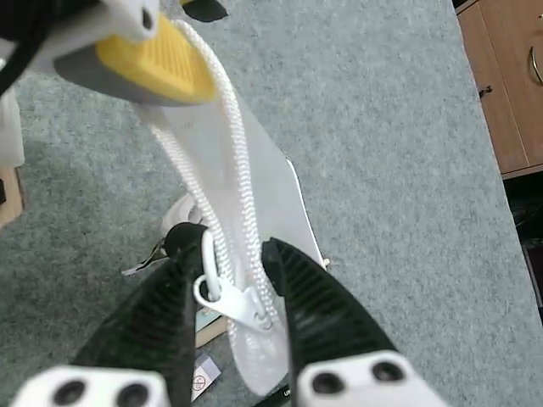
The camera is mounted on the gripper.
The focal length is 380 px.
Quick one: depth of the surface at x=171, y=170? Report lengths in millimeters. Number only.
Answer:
295
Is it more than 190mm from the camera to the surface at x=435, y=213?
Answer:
yes
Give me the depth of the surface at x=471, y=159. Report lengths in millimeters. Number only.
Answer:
438
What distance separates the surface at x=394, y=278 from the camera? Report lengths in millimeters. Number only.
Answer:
364
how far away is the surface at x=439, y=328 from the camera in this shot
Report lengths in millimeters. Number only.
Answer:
375
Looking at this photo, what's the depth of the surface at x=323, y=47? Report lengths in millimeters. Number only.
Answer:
380
